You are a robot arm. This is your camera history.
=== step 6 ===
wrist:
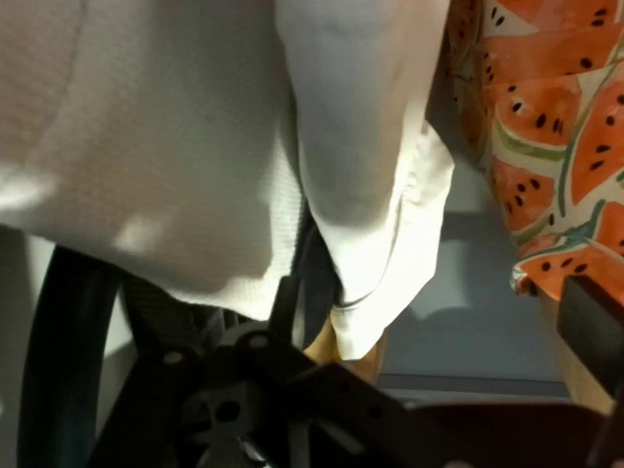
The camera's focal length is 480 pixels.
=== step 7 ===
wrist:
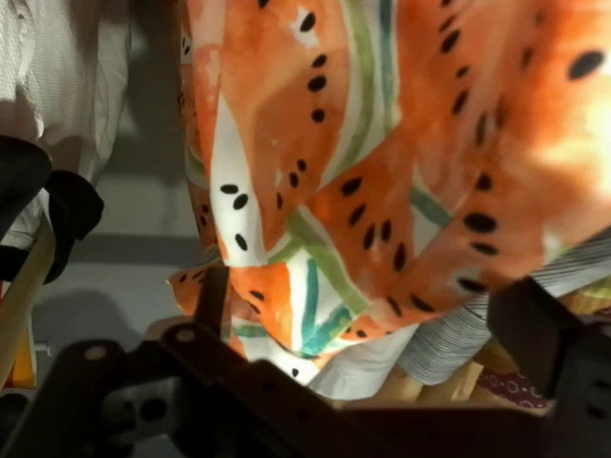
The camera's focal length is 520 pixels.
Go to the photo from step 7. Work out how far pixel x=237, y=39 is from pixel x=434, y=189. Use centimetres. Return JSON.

{"value_cm": 7.3}

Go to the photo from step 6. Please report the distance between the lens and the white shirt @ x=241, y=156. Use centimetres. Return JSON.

{"value_cm": 14.8}

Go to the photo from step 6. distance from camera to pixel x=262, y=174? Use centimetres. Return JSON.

{"value_cm": 16.0}

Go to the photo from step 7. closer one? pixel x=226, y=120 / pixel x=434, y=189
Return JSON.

{"value": "pixel x=434, y=189"}

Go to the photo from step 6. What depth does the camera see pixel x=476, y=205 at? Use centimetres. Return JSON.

{"value_cm": 47.1}

